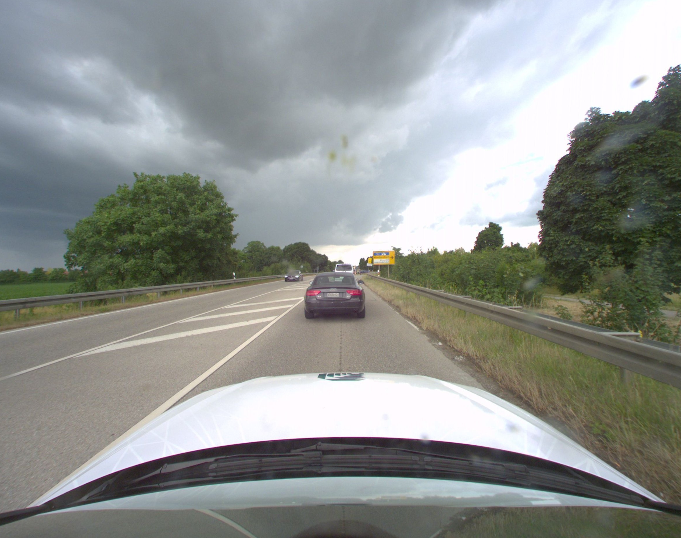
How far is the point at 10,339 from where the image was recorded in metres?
6.31

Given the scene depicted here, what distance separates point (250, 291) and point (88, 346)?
13.7 m

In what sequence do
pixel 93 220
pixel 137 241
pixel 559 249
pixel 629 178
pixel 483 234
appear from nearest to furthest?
pixel 629 178
pixel 559 249
pixel 137 241
pixel 93 220
pixel 483 234

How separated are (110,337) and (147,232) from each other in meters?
15.7

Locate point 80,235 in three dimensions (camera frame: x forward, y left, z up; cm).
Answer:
(1903, 1782, 224)

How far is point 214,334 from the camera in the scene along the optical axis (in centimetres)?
667

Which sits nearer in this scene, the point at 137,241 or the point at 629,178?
the point at 629,178

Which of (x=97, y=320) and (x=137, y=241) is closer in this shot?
(x=97, y=320)

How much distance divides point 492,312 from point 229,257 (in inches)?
1218

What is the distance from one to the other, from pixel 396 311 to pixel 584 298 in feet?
16.2

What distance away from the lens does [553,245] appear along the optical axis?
9842 mm

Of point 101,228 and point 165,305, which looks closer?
point 165,305

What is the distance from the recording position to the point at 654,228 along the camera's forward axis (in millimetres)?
7867

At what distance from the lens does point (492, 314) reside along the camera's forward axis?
207 inches

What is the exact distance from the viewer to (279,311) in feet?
32.8

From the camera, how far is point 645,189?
8039 millimetres

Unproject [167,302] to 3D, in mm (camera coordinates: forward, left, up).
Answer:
(13416, 8271, -1592)

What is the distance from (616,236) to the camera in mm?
8400

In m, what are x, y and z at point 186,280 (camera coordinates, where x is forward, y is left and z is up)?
(20.36, 11.21, -0.85)

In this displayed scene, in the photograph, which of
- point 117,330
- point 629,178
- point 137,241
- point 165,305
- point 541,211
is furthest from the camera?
point 137,241

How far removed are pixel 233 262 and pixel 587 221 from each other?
30.2m

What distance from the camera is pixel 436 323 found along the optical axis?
22.1ft

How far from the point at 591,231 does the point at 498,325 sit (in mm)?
6178
